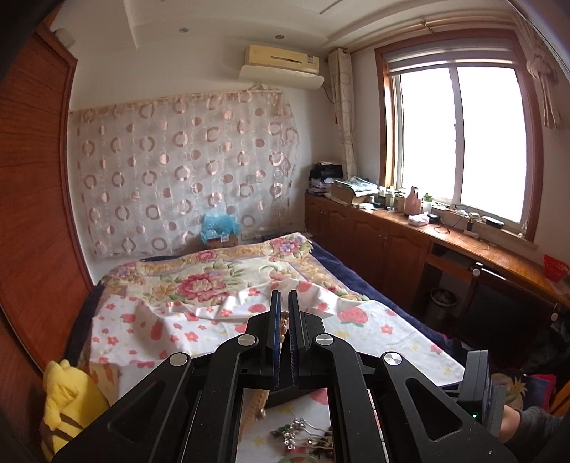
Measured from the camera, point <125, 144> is 1.43 metres away.
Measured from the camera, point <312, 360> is 0.07 metres away.
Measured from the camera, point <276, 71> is 1.63 metres away.
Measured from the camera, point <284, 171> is 2.19 metres away.
